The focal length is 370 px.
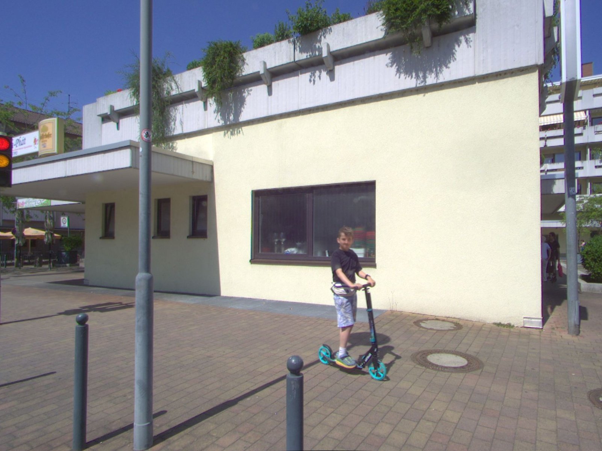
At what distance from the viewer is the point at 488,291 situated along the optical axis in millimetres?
5742

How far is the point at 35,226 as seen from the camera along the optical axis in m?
35.8

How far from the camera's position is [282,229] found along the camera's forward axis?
10.5 m

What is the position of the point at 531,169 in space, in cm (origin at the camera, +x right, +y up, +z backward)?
(356, 84, -549)

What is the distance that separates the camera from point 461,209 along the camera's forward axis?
19.8 ft

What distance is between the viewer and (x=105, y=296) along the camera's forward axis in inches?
352

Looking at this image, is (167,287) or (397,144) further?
(167,287)

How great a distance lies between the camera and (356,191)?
7146 millimetres

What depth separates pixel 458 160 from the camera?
6080mm

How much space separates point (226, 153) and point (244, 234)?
1909 mm

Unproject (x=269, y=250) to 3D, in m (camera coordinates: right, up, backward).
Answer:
(-0.68, -0.54, -8.35)

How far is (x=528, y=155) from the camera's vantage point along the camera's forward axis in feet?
18.1

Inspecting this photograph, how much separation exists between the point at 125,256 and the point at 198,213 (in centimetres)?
282

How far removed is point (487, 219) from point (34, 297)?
990cm

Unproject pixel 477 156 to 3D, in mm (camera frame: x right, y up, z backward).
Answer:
(2902, 1094, -5911)

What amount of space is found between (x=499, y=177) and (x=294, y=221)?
21.2ft

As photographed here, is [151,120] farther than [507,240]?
No

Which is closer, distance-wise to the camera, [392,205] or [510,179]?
[510,179]

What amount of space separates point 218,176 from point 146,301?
10.3 ft

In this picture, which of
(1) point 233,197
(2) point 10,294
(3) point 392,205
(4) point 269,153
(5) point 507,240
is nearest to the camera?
(5) point 507,240

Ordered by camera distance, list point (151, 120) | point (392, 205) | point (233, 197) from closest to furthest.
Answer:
point (151, 120)
point (392, 205)
point (233, 197)

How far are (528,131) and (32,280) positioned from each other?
14.6 meters

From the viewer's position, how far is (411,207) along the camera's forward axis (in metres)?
6.47
